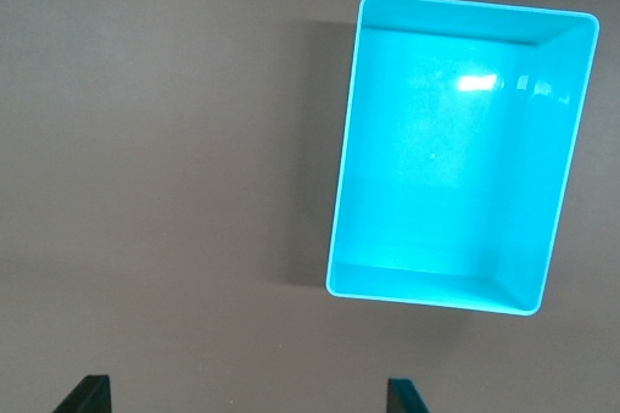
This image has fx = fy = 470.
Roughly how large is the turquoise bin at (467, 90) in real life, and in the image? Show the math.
True size ~ 32.1 cm
Edges: (444, 305), (480, 3)
Apparent size = sqrt((480 - 444)**2 + (305 - 3)**2) = 304 px
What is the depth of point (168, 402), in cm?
67.0
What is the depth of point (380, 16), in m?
0.526
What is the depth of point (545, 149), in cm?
52.8
